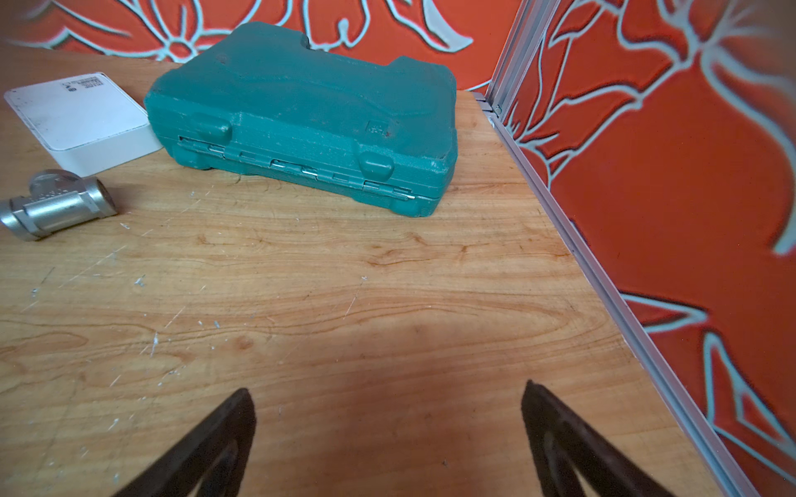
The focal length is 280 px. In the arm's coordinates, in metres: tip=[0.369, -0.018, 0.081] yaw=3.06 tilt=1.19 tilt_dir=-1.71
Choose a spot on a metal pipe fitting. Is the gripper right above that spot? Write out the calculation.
Metal pipe fitting: at (67, 201)
Going straight down, the gripper lands at: (371, 436)
Offset right in the picture ≈ -0.203 m
Offset up in the picture ≈ 0.109 m
Picture right, in the arm's axes = (cos(yaw), sin(yaw)) = (cos(3.06), sin(3.06)) = (-0.997, 0.082)
Picture up, in the arm's axes = (-sin(yaw), cos(yaw)) = (-0.082, -0.997)
Move = offset right * picture right + offset up * picture up = -0.203 * (-0.997, 0.082) + 0.109 * (-0.082, -0.997) = (0.193, -0.125) m
Goal = tip + move = (0.369, -0.018) + (0.193, -0.125) = (0.562, -0.143) m
Length of the move = sqrt(0.193^2 + (-0.125)^2) = 0.230 m
Lined up (within 0.02 m)? 0.230 >= 0.02, so no
